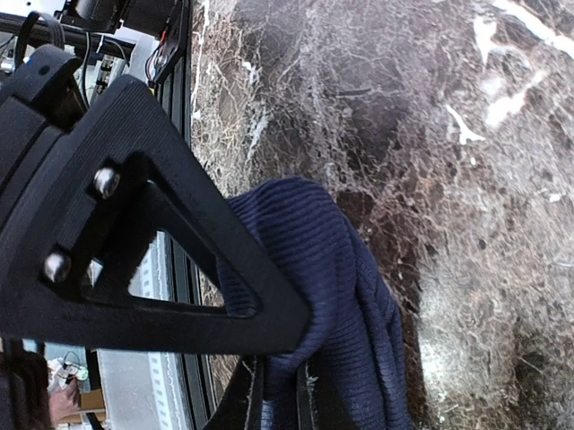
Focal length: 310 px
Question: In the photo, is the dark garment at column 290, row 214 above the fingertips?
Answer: Yes.

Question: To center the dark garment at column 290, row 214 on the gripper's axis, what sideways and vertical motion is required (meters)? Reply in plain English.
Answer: Move the gripper 0.003 meters right and 0.050 meters up.

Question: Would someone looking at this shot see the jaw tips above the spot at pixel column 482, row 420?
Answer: Yes.

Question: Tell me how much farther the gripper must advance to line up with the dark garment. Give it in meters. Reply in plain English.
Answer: Around 0.016 meters to go.

